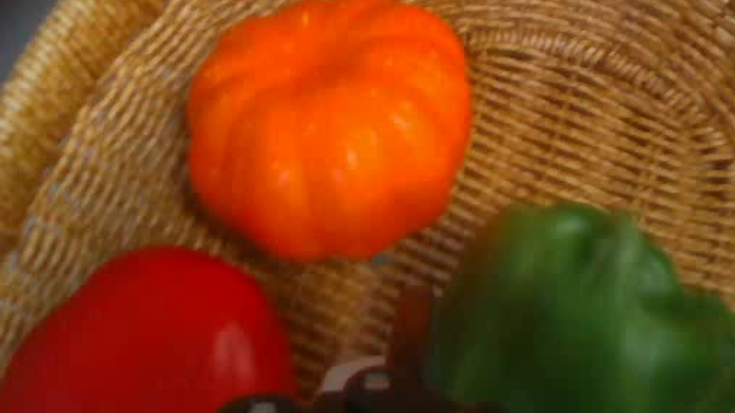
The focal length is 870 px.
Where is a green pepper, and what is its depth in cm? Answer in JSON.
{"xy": [586, 323], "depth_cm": 19.1}
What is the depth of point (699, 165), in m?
0.277
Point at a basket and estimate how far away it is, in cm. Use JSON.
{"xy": [683, 57], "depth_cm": 28.0}
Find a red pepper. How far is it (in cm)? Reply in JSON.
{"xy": [139, 384], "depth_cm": 20.0}
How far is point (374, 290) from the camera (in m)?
0.271
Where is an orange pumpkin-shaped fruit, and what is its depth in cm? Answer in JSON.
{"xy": [331, 123], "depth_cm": 21.4}
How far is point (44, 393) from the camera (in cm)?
20.1
